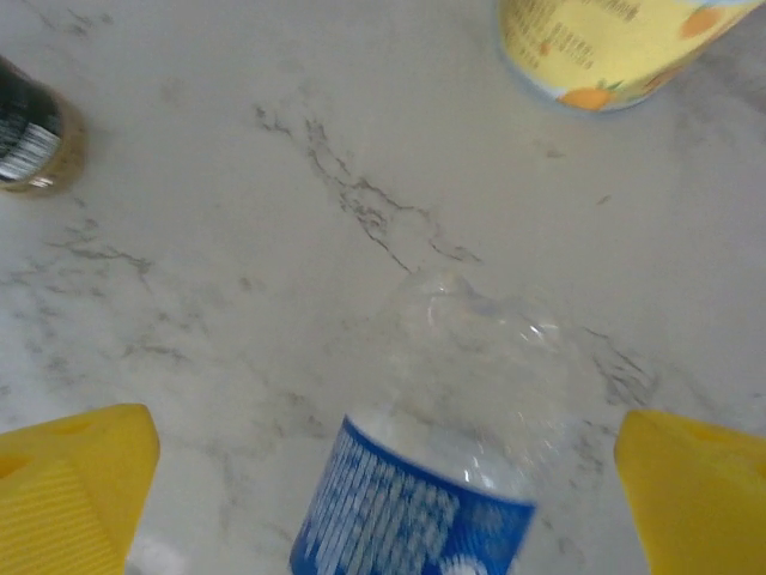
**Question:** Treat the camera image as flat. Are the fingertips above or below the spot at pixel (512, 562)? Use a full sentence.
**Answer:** In the camera image, the fingertips are above the spot at pixel (512, 562).

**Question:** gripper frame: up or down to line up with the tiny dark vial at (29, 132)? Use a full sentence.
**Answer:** In the end effector's frame, pointing straight at the tiny dark vial at (29, 132) requires the gripper to move up.

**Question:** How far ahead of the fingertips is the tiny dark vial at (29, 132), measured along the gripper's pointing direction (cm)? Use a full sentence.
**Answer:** In the pointing direction, the distance still to close between the jaws and the tiny dark vial at (29, 132) is 7.0 centimeters.

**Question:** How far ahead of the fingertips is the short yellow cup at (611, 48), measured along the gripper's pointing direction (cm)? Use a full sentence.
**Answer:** In the pointing direction, the distance still to close between the jaws and the short yellow cup at (611, 48) is 9.1 centimeters.

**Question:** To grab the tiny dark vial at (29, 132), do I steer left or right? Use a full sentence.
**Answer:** For alignment with the tiny dark vial at (29, 132), the direction of travel is left.

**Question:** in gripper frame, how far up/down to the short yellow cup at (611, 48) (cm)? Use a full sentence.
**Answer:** The up/down move of the end effector in its own frame that lines it up with the short yellow cup at (611, 48) is 6.6 centimeters up.

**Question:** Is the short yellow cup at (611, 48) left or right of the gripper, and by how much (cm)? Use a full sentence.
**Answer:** The lateral offset of the short yellow cup at (611, 48) from the gripper fingertips is 6.7 centimeters to the right.

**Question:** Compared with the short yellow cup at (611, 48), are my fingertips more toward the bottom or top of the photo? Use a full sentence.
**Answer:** The fingertips are closer to the bottom edge than the short yellow cup at (611, 48).

